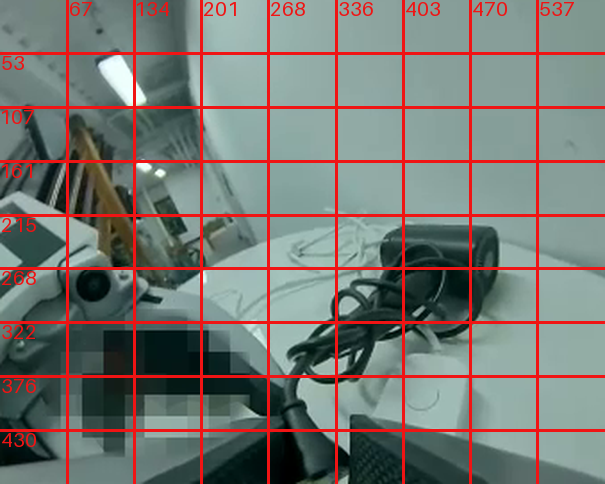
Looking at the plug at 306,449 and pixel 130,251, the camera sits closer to the plug at 306,449.
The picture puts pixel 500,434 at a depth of one hundred fifteen millimetres.
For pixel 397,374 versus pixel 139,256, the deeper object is pixel 139,256.
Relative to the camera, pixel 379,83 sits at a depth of four hundred ten millimetres.
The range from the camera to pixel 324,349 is one hundred fifty-six millimetres.
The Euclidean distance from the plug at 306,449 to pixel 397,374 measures one hundred four millimetres.
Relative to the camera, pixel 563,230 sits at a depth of two hundred twenty-five millimetres.
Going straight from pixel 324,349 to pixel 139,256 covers two thousand seven hundred thirty-seven millimetres.
